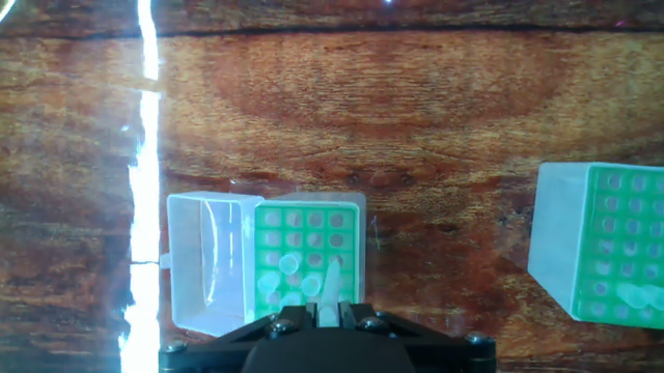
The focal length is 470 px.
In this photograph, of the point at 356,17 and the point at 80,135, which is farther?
the point at 80,135

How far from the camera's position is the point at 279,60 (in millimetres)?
503

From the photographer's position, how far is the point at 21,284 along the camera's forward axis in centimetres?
54.8

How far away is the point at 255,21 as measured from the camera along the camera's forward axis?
502 mm

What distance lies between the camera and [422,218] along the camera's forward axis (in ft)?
1.652

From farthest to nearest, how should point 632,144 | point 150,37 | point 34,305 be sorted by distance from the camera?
1. point 34,305
2. point 150,37
3. point 632,144

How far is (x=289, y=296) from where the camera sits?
1.258ft

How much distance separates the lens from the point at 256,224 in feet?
1.252

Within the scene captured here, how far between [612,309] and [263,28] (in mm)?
415

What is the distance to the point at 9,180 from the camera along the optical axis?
540 millimetres

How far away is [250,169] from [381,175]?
0.144 metres

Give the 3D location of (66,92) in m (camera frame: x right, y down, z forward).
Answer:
(-0.299, -0.100, 0.526)

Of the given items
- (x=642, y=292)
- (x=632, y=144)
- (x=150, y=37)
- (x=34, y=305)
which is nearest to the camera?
(x=642, y=292)

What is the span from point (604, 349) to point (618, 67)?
0.294 meters

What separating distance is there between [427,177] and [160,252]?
1.019ft

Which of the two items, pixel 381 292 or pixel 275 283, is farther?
pixel 381 292

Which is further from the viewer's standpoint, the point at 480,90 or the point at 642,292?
the point at 480,90

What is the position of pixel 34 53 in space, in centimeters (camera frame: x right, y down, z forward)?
(-33.6, -14.4, 52.6)

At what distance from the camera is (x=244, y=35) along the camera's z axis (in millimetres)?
504

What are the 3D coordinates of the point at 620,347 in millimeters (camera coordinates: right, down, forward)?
(302, 175, 496)

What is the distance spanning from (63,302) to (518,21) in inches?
23.19

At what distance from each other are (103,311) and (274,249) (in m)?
0.286

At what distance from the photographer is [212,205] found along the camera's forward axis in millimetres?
520
